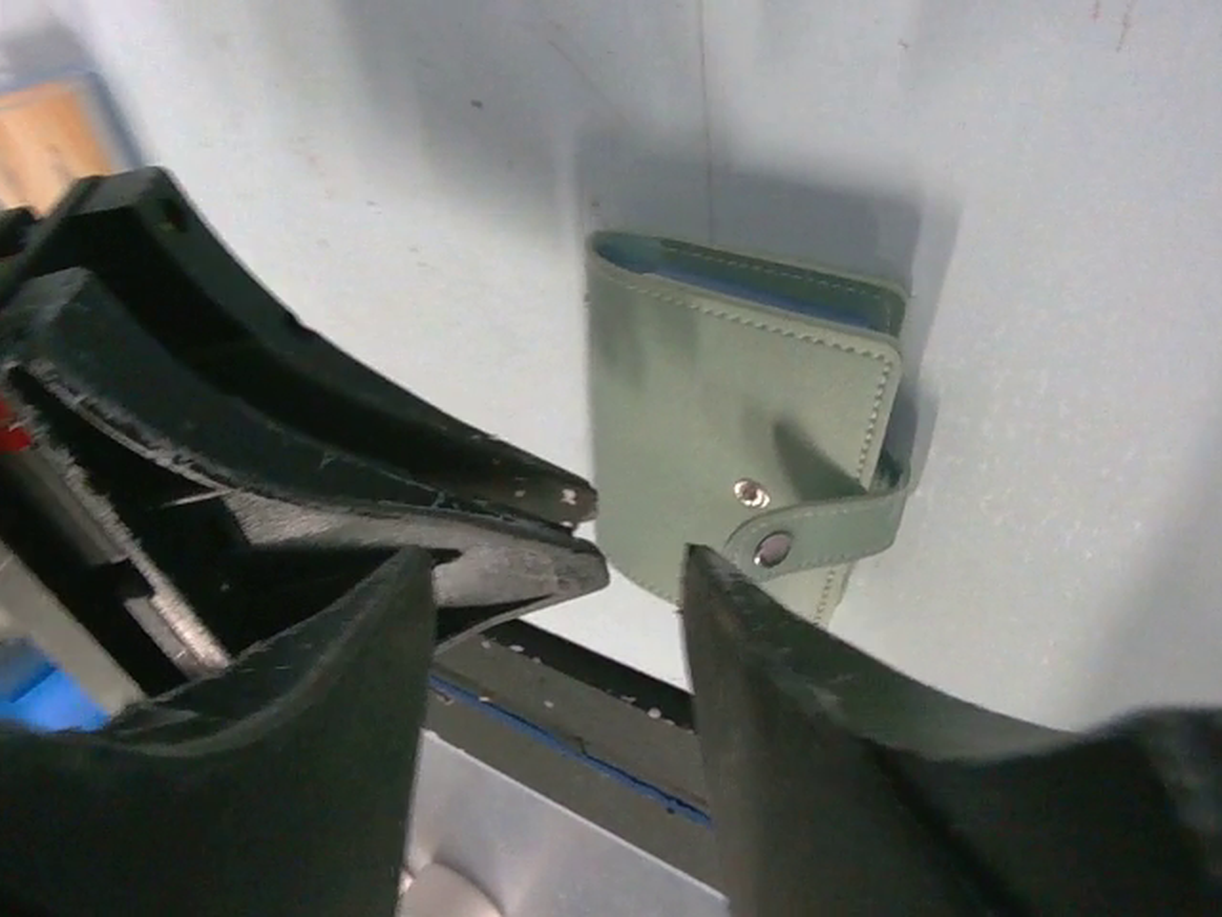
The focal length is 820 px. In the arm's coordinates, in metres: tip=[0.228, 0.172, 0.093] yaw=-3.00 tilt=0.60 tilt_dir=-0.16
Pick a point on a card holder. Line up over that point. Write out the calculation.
Card holder: pixel (747, 358)
Spot straight below the gripper: (718, 374)
Gap right in the image: about 0.006 m
Gap up in the image: about 0.006 m
Image right, in the arm's axes = (cos(yaw), sin(yaw)) = (cos(-3.00), sin(-3.00)) = (-0.990, -0.141)
Image up, in the arm's axes = (-sin(yaw), cos(yaw)) = (0.141, -0.990)
Move = gap right * image right + gap up * image up = 0.006 * (-0.990, -0.141) + 0.006 * (0.141, -0.990) = (-0.005, -0.007) m
New position = tip + move = (0.228, 0.172) + (-0.005, -0.007) = (0.223, 0.165) m
Length of the move = sqrt((-0.005)^2 + (-0.007)^2) = 0.009 m
Lined up before moving (within 0.02 m)? 0.009 < 0.02, so yes
